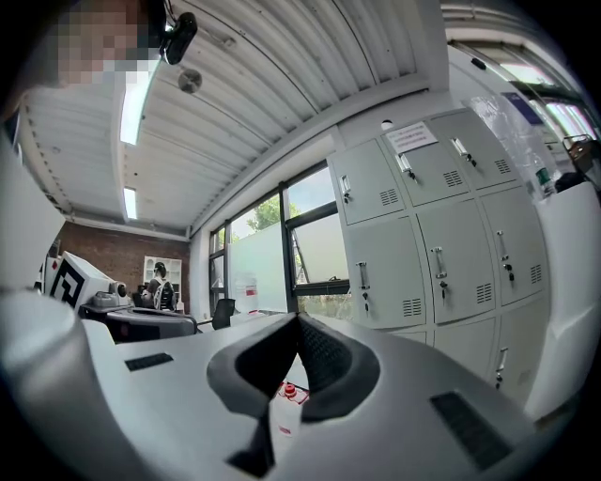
How distant is the spot at x=173, y=231 from the spot at x=335, y=158?
[A] 15 feet
[B] 24 feet
Answer: [A]
Please compute the straight-line distance between the spot at x=197, y=168 and the spot at x=241, y=292.
[A] 3 feet
[B] 6 feet
[C] 1 foot
[D] 2 feet
Answer: [B]
i need the depth for the spot at x=176, y=271
[A] 18 feet
[B] 10 feet
[C] 6 feet
Answer: [B]
Need depth of the spot at x=208, y=291 from the camera.
[A] 5 feet
[B] 2 feet
[C] 10 feet
Answer: [C]
